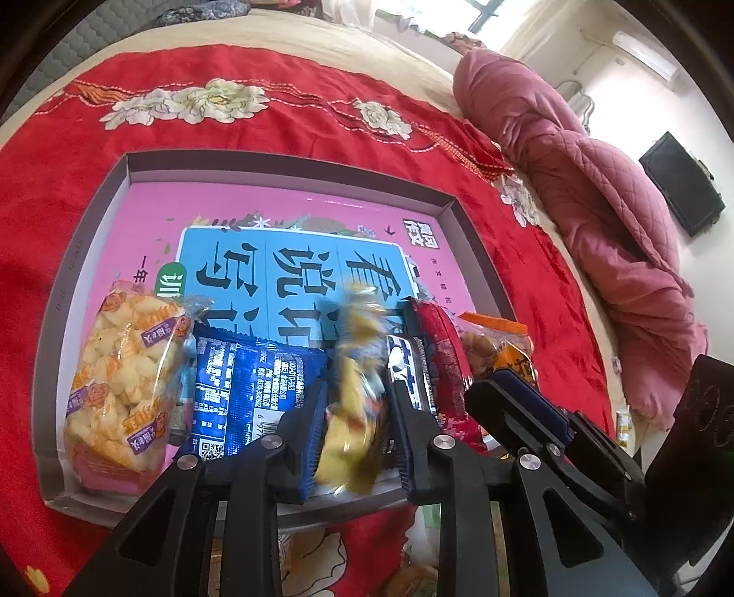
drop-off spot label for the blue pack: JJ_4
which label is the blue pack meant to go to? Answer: the blue pack should go to JJ_4.
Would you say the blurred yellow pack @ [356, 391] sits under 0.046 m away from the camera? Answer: No
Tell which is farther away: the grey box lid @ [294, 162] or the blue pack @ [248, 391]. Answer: The grey box lid
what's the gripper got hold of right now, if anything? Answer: a blurry yellowish snack pack
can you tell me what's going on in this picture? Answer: a black gripper is over a shallow grey box of packaged snacks sitting on a red cloth with flower patterns, with a pink quilt off to the side.
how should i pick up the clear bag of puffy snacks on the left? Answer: grip it gently so the snacks don't crush
